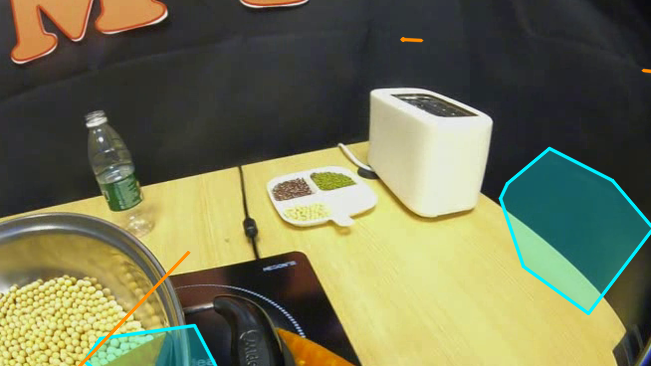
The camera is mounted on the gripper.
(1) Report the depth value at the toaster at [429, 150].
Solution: 38.2 cm
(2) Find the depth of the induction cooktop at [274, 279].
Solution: 34.3 cm
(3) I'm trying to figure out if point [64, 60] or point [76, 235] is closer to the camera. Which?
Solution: Point [76, 235]
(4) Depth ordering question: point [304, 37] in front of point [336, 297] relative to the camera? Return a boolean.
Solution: False
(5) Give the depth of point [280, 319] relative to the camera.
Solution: 28.9 cm
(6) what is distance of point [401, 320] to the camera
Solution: 29.7 cm
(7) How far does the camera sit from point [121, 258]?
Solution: 15.8 cm
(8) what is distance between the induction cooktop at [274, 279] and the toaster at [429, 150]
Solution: 25.5 cm
